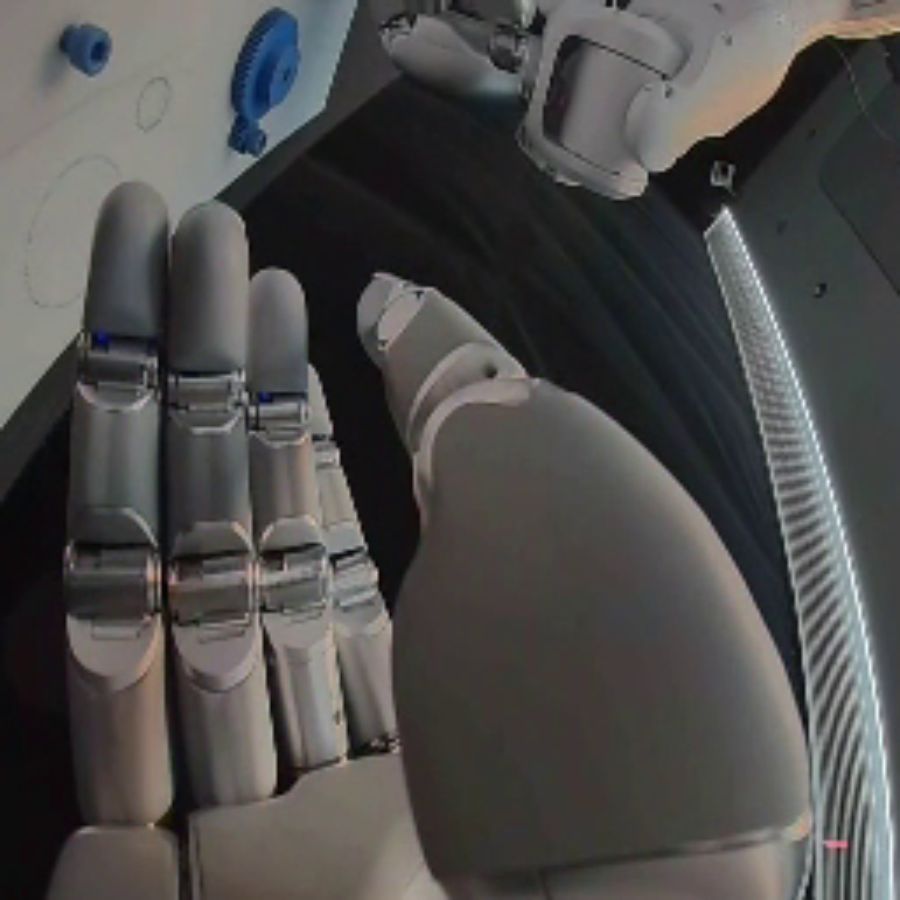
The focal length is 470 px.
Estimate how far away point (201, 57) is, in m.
0.189
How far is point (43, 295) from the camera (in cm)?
16.7
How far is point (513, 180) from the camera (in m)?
1.309
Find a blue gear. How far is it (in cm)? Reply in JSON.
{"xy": [267, 64], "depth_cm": 23.4}
